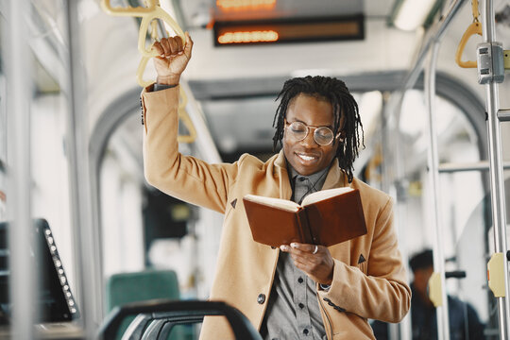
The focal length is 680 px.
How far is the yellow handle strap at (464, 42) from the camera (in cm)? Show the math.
Edge pixels: (472, 22), (465, 68)
True size ~ 18.6 cm
Size in the image = sqrt((472 - 465)**2 + (68 - 22)**2) = 47 px
Depth = focal length * true size / size in the image = 680 * 18.6 / 47 = 269.1 cm
